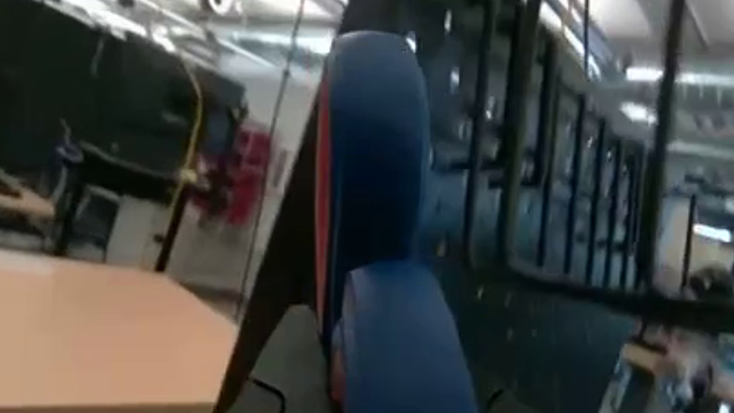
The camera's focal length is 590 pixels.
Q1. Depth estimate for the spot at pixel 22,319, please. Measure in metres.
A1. Approximately 0.890 metres

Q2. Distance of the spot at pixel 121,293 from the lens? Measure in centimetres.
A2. Approximately 121.4 centimetres

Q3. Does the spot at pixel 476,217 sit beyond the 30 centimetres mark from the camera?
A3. No

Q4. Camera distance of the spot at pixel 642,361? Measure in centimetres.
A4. Approximately 189.6 centimetres

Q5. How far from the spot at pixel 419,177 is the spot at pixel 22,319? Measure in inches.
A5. Approximately 39.5 inches

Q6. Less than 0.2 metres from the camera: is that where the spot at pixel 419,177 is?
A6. Yes

